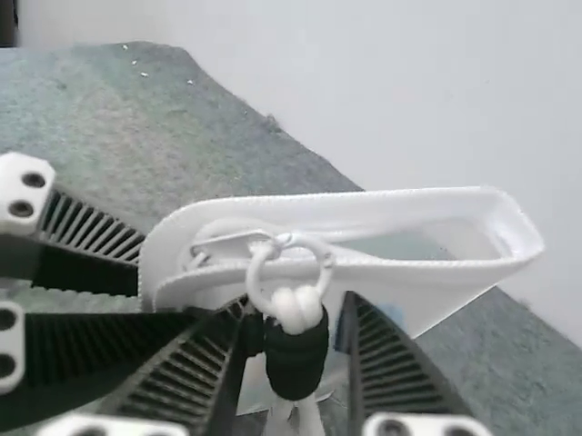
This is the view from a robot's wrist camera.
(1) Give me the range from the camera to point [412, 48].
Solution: It's about 43.3 centimetres away.
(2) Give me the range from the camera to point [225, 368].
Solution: It's about 9.6 centimetres away.
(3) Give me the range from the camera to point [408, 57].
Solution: It's about 43.8 centimetres away.
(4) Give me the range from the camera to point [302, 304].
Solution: It's about 11.7 centimetres away.
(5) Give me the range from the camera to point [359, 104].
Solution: It's about 46.6 centimetres away.
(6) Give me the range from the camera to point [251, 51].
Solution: It's about 55.3 centimetres away.
